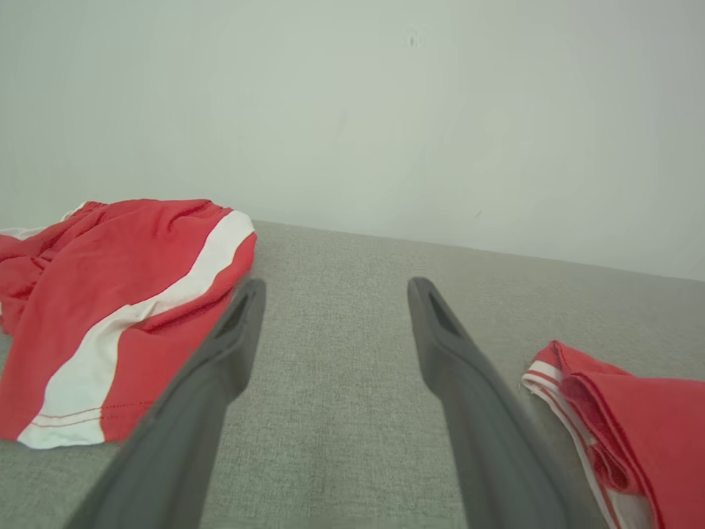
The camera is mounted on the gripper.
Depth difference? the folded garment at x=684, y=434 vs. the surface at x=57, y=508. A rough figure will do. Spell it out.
five centimetres
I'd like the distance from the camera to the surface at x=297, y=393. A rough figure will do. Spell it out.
twenty-two centimetres
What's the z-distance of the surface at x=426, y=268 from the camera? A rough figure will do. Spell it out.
thirty-nine centimetres
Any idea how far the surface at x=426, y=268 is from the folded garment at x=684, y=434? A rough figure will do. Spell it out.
twenty-four centimetres
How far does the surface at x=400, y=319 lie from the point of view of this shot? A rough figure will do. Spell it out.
thirty centimetres
